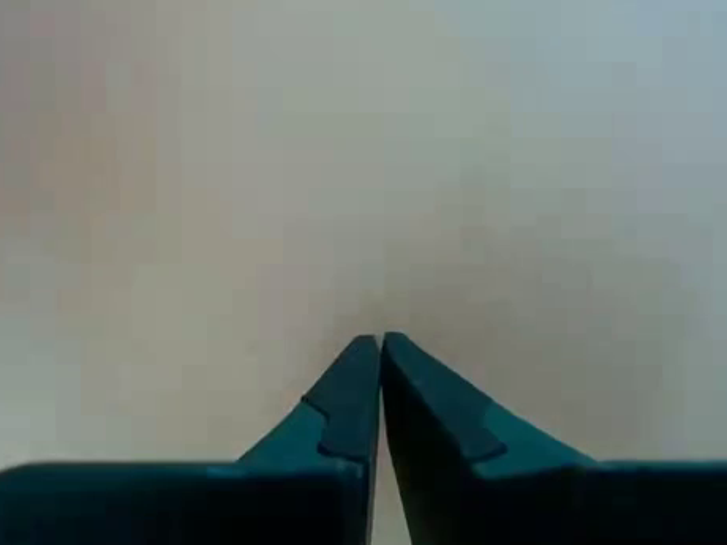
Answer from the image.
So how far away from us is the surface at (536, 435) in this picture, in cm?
6.6cm.

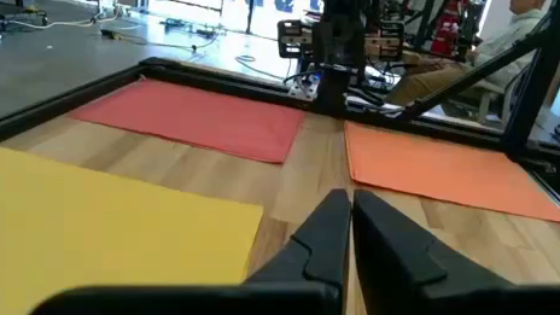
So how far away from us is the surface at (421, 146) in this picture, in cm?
65.3cm.

